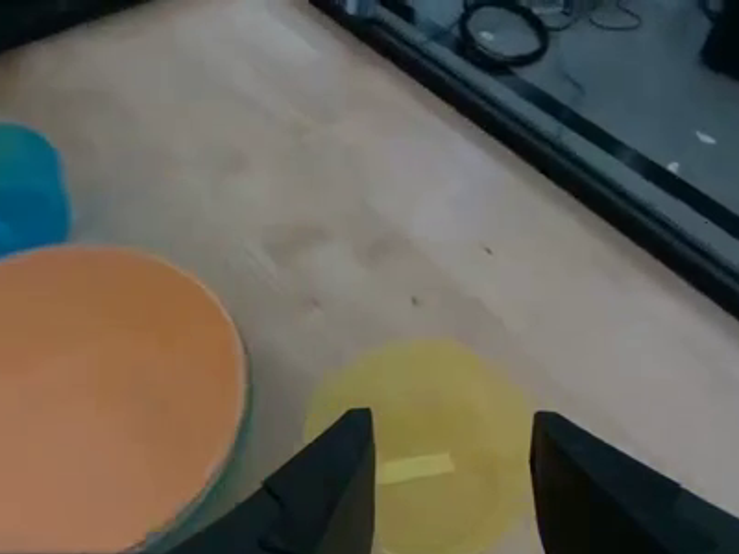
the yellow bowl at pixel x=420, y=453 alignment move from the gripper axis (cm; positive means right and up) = 1, -13
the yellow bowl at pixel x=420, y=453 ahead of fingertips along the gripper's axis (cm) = 20
